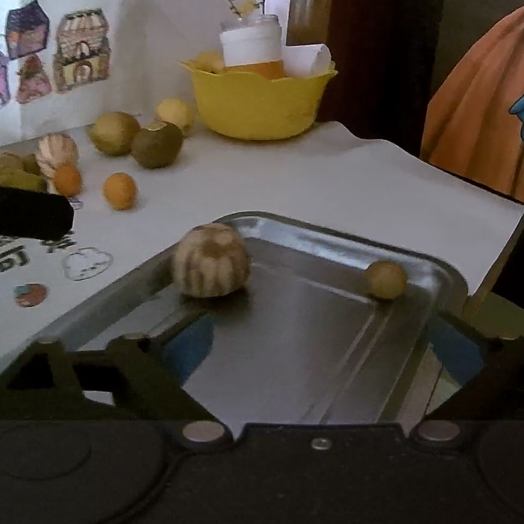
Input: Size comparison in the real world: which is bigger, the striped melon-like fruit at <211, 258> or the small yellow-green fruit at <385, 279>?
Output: The striped melon-like fruit
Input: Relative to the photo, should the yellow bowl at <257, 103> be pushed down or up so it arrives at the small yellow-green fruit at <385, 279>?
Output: Down
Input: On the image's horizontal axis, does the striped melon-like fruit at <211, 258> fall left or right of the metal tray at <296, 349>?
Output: Left
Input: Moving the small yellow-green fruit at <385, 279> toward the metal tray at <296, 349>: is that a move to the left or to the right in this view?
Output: Left
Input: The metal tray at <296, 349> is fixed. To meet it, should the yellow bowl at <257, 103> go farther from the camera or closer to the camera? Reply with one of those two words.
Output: Closer
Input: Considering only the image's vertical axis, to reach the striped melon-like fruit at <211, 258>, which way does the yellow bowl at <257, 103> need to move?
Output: Down
